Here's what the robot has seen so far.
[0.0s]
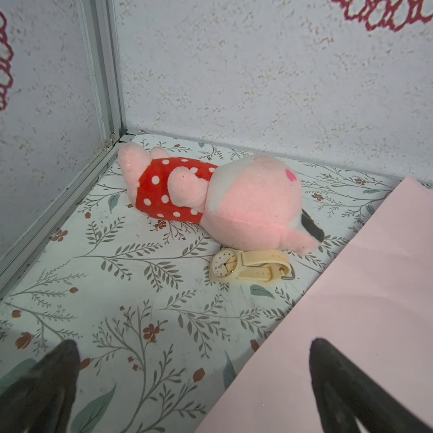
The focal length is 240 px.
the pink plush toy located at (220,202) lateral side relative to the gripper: right
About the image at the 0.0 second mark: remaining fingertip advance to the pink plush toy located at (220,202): 5 inches
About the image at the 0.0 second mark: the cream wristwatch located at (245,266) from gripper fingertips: 5 inches
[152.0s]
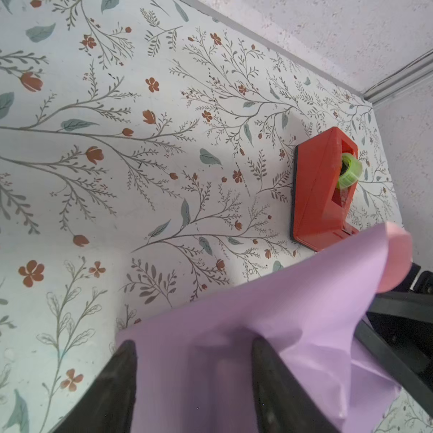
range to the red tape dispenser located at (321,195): 13 inches
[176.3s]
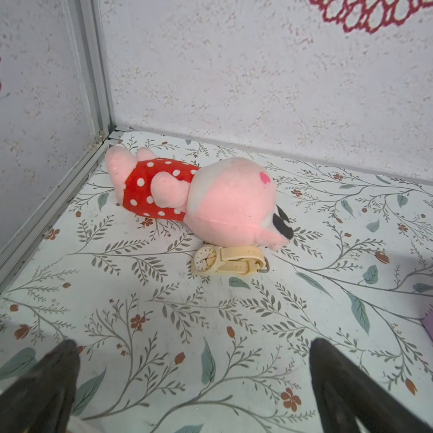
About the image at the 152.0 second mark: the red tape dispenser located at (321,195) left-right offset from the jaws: right 7 inches
